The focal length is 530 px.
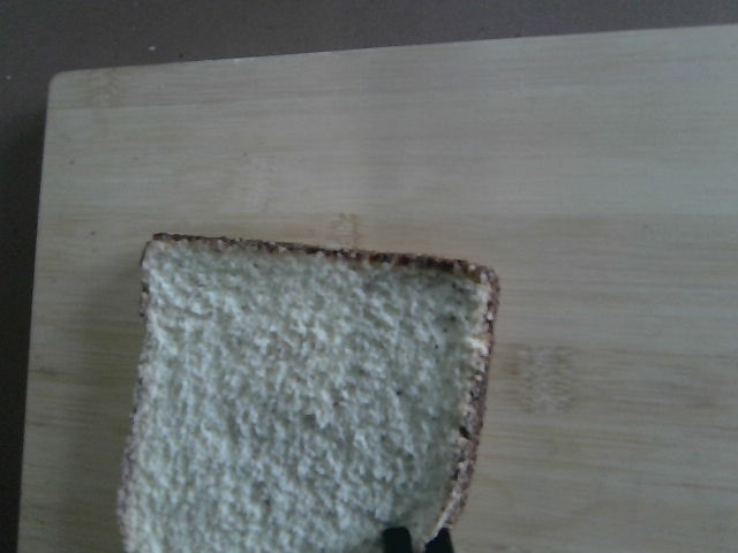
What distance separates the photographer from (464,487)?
0.132 m

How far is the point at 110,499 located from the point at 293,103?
0.149 m

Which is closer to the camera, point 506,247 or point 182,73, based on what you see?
point 506,247

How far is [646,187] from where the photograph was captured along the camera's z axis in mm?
153

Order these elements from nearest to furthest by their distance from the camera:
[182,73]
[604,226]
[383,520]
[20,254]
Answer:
[383,520] < [604,226] < [182,73] < [20,254]

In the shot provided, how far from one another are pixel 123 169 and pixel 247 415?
4.27 inches

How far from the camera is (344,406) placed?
13.5 centimetres

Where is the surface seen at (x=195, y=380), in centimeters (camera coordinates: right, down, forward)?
(-4.6, 2.8, 14.0)

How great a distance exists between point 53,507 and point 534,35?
9.07 inches

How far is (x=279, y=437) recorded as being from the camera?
0.136m

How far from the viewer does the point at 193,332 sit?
0.142 metres

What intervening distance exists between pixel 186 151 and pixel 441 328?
114 mm

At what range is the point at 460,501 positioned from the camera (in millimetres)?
143

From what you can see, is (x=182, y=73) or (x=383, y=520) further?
(x=182, y=73)

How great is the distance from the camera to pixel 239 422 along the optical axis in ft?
0.450

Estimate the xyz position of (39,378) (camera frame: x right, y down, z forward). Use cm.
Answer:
(-12.0, 3.8, 19.3)

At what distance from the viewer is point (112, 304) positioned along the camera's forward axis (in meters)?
0.188

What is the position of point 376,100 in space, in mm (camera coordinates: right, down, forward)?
(2, -57, 174)

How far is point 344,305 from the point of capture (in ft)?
0.452

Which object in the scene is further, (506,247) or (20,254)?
(20,254)

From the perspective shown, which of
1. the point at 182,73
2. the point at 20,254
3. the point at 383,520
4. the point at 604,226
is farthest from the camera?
the point at 20,254

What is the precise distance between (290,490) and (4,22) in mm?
230

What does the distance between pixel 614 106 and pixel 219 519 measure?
0.159 meters
